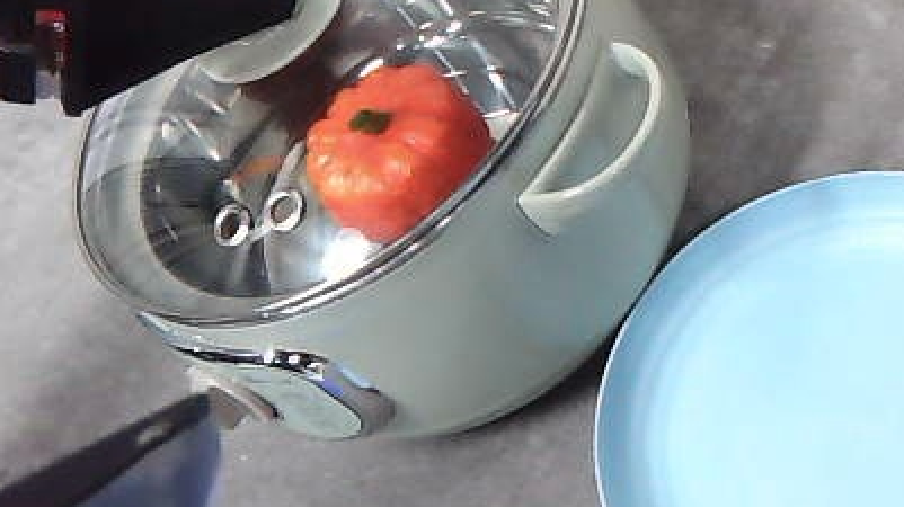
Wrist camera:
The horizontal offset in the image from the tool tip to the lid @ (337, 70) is 11.7 centimetres left.
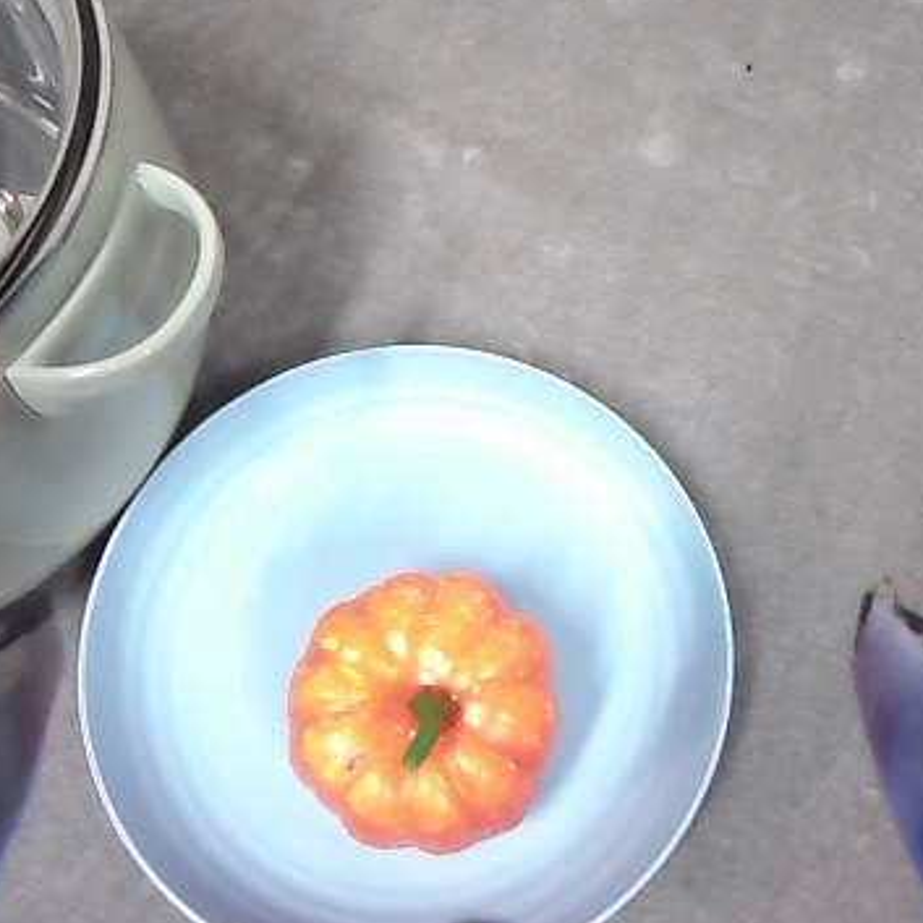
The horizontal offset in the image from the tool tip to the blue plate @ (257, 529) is 6.8 centimetres left.
